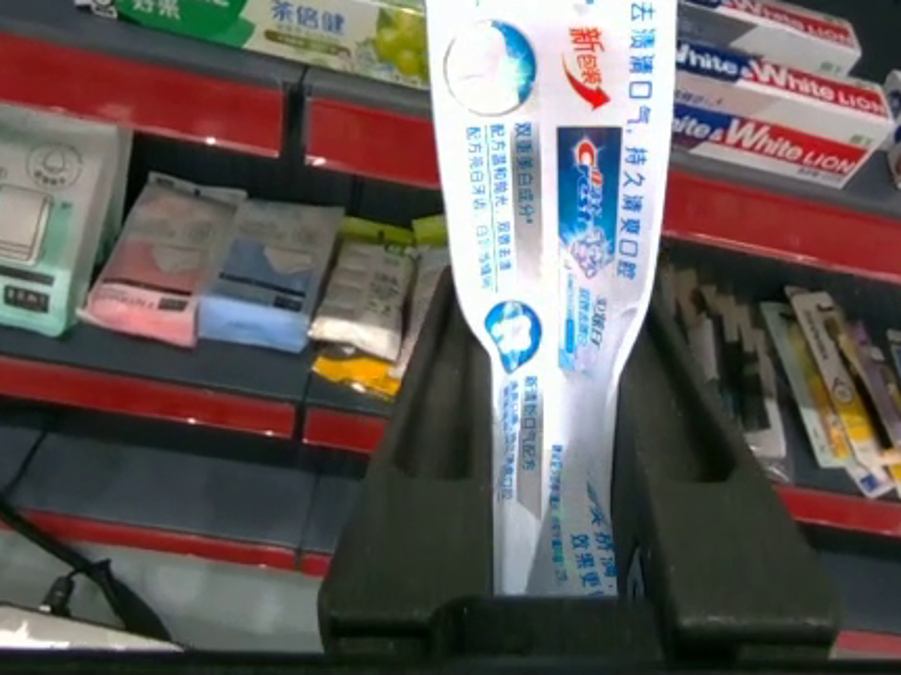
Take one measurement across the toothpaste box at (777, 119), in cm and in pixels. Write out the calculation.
True span ~ 6.2 cm
Edge pixels: (766, 169), (789, 67)
Span in the image = sqrt((789 - 766)**2 + (169 - 67)**2) = 105 px
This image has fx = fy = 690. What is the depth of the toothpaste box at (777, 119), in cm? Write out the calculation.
Depth = focal length * true span / span in the image = 690 * 6.2 / 105 = 40.7 cm
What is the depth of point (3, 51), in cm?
39.7
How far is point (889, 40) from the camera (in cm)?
61.9
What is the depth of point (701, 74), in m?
0.40
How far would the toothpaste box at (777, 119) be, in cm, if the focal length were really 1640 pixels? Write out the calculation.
Depth = focal length * true span / span in the image = 1640 * 6.2 / 105 = 96.8 cm
